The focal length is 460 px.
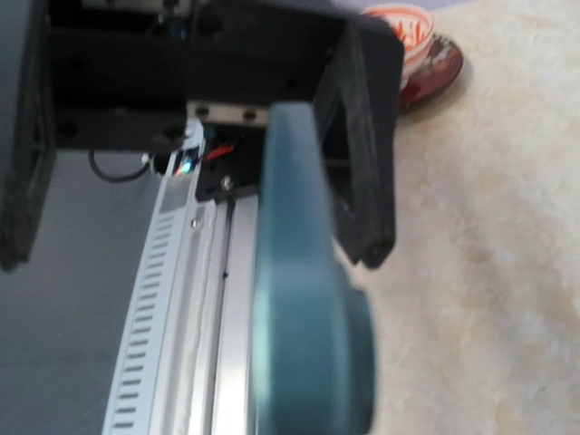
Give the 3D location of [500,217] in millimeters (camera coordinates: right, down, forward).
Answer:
(155, -1, 314)

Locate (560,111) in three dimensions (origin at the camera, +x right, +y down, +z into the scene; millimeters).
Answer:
(239, -92, 362)

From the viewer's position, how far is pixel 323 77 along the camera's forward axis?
16.6 centimetres

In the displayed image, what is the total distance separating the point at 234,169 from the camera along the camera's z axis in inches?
16.97

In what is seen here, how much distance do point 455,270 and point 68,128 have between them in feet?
0.816

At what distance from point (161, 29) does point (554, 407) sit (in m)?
0.261

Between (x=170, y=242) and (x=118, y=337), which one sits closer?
(x=118, y=337)

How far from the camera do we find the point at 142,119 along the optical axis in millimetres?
161

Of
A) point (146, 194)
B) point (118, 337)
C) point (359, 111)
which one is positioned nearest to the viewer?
point (359, 111)

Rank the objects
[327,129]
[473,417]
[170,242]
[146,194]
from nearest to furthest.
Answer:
[327,129]
[473,417]
[170,242]
[146,194]

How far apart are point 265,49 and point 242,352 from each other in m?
0.219

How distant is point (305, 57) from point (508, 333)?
20.5 cm

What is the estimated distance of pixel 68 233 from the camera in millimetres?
468

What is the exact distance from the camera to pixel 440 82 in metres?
0.418

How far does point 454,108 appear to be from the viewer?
40.8 centimetres

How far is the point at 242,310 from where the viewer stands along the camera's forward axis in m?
0.332

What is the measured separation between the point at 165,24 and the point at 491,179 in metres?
0.281

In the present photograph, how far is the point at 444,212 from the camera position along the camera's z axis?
0.333 m

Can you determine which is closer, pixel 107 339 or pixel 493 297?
pixel 493 297

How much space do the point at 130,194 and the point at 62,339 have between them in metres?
0.172

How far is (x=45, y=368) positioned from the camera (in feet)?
1.150

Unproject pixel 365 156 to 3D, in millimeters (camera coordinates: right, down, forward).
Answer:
(23, -18, 132)

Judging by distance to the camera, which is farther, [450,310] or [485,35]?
[485,35]
